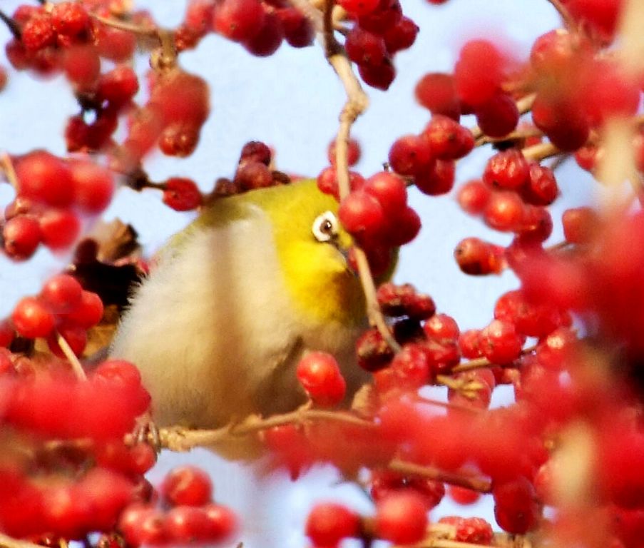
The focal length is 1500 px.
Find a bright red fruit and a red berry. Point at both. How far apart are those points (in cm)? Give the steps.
Bright red fruit: pixel (44, 178), depth ≈ 22.1 cm
Red berry: pixel (478, 72), depth ≈ 19.8 cm
Difference in the image plane ≈ 6.3 cm
Depth difference = 22.1 - 19.8 = 2.3 cm
Total distance = √(difference in the image plane² + depth difference²) = √(6.3² + 2.3²) = 6.7 cm
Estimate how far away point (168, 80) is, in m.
0.239
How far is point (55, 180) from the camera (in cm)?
22.2
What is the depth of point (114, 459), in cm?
19.5
